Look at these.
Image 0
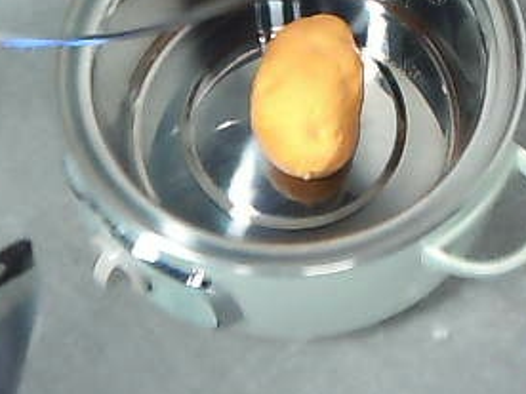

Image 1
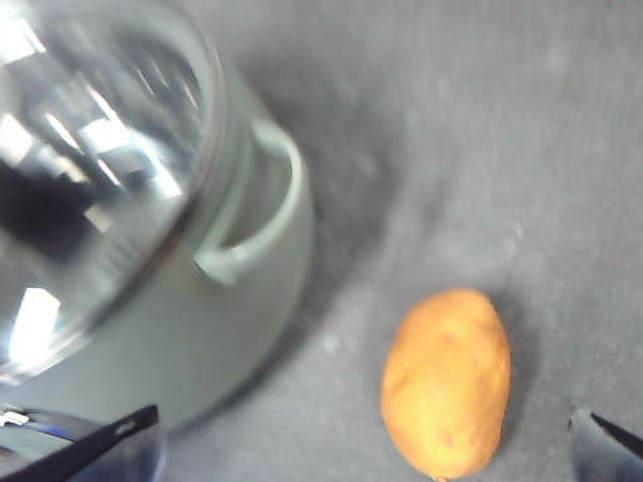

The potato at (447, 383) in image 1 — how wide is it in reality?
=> ~0.062 metres
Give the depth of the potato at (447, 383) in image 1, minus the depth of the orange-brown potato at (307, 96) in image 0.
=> -0.180 metres
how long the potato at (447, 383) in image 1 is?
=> ~0.095 metres
